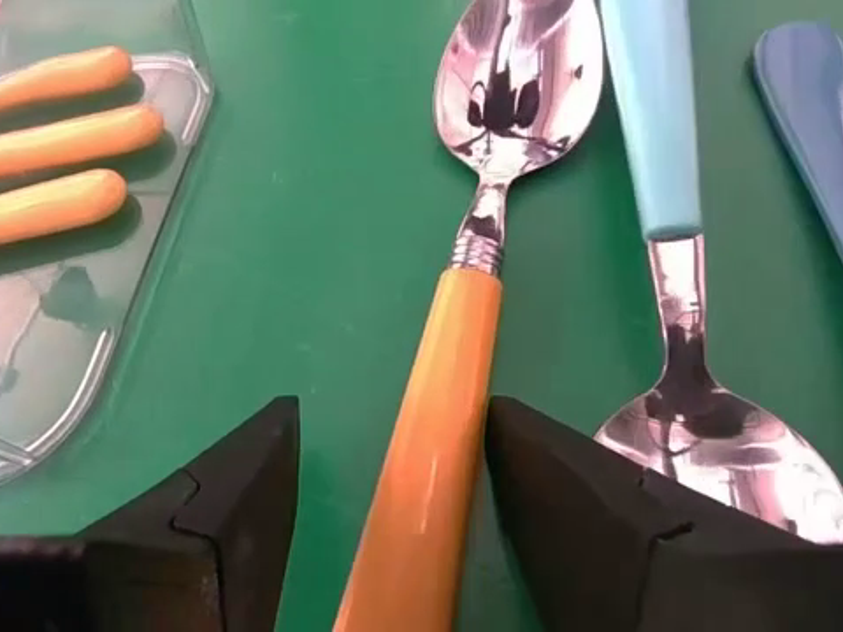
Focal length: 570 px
Operator: How far away does the orange handle at (436, 422) sit from the point where this was shot, in cm?
Robot: That's 9.7 centimetres.
Operator: Could you work out how far sideways the hand needs to shift to line up with the orange handle at (436, 422), in cm?
Robot: 0.6 centimetres to the right.
